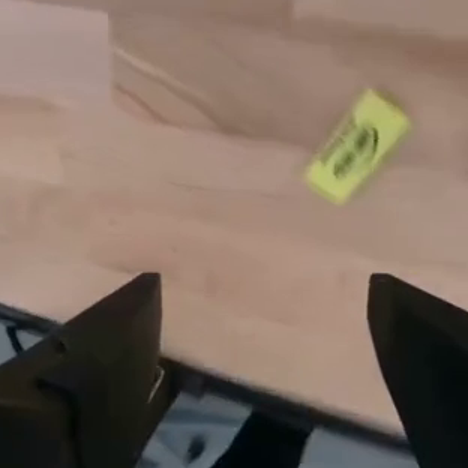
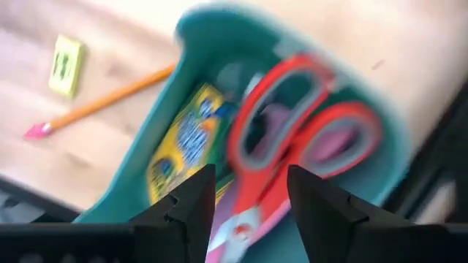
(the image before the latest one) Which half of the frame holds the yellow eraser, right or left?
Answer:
right
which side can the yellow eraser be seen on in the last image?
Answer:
left
